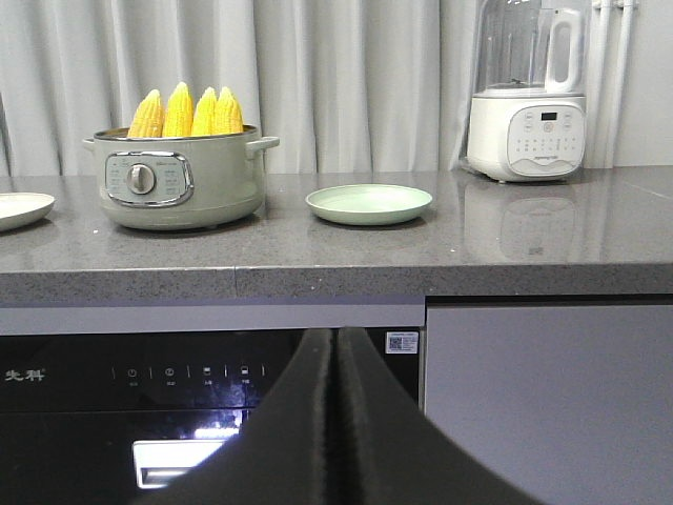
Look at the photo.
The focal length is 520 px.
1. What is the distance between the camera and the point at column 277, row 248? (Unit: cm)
66.9 centimetres or so.
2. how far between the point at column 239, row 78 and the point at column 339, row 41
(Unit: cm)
roughly 23.3 centimetres
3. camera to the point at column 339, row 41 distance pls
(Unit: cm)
About 113.0 centimetres.
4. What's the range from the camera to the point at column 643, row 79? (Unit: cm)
I'd estimate 115.1 centimetres.
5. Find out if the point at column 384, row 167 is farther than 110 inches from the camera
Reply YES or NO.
NO
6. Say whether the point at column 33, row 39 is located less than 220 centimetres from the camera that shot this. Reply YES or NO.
YES
